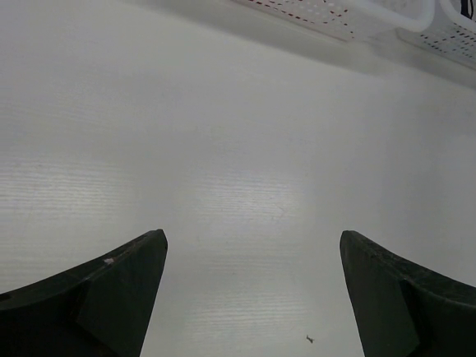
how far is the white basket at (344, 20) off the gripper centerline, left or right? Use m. 0.099 m right
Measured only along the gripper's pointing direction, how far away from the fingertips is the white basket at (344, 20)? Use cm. 32.1 cm
